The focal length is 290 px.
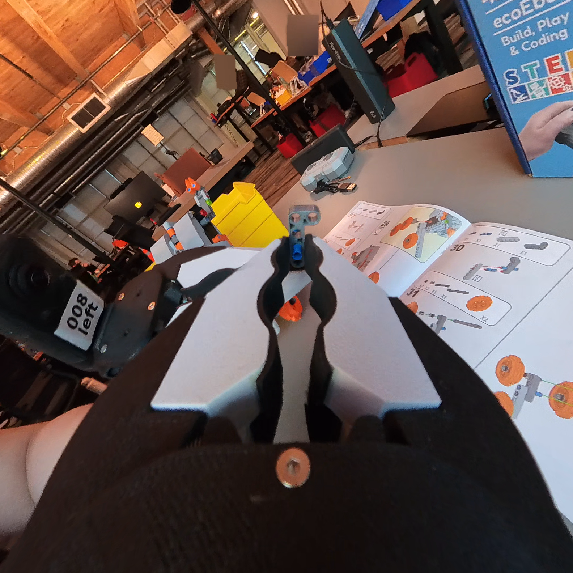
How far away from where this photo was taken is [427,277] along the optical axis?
0.225 meters

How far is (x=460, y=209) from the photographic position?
9.94 inches

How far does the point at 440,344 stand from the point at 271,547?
5.9 centimetres

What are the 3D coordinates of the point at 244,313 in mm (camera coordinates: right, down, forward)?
(-13, 8, 90)

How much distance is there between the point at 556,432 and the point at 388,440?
4.75 inches

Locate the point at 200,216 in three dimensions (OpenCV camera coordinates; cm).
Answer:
(-9.4, -8.0, 32.1)

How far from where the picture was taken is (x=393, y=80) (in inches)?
97.61

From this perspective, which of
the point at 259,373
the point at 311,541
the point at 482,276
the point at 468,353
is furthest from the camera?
the point at 482,276

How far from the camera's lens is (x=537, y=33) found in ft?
0.467

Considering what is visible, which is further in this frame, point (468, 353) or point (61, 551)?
point (468, 353)

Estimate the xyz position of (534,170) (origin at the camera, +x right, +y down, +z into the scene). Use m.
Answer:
(0.192, -0.091, 0.211)

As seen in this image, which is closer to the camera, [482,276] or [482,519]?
[482,519]

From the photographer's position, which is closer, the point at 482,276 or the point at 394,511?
the point at 394,511

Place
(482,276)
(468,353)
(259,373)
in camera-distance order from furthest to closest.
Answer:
1. (482,276)
2. (468,353)
3. (259,373)

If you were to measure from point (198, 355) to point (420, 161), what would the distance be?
0.379 metres

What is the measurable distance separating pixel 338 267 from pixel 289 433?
17.2 centimetres

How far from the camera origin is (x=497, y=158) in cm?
25.9

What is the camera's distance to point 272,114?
3.781 metres

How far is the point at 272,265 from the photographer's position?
0.367 ft

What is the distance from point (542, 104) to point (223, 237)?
28.8 centimetres

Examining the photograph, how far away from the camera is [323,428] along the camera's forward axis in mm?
214

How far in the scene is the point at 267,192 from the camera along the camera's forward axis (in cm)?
396.4

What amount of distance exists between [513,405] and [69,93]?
22.847ft
